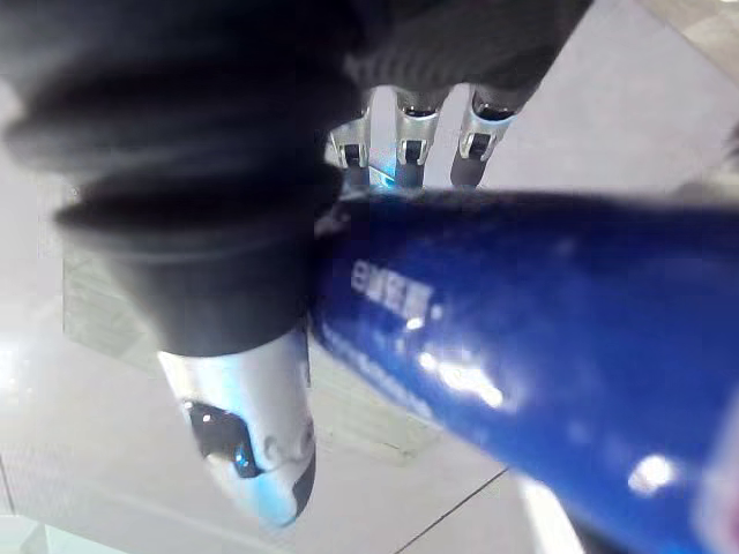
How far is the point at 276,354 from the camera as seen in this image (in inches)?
2.67

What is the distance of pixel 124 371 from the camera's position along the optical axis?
0.648 m

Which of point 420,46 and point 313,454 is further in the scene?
point 313,454

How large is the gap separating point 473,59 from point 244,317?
6.7 centimetres

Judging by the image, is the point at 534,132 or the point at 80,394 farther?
the point at 80,394

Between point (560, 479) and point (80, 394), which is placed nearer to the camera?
point (560, 479)

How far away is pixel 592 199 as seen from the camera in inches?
2.38

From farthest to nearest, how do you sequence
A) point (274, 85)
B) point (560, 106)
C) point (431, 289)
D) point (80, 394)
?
1. point (80, 394)
2. point (560, 106)
3. point (431, 289)
4. point (274, 85)

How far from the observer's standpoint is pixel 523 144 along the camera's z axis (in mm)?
494

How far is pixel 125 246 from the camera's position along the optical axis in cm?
5.1

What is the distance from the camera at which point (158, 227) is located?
49 millimetres

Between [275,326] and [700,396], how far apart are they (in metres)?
0.063

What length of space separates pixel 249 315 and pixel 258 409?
2.1 centimetres

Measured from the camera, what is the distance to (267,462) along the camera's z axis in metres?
0.074

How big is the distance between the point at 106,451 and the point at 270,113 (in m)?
0.973

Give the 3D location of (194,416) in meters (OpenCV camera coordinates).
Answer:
(-0.033, 0.026, 0.070)

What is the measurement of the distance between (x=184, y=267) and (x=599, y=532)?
0.084 m

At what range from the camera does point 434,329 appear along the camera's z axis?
65mm

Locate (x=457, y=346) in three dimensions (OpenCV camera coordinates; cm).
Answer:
(1.8, 1.0, 6.2)

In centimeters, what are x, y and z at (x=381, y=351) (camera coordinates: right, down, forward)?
(0.5, 1.3, 7.3)

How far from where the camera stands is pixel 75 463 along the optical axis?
0.792 metres

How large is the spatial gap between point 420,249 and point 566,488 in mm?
49

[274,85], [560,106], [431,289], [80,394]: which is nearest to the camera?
[274,85]
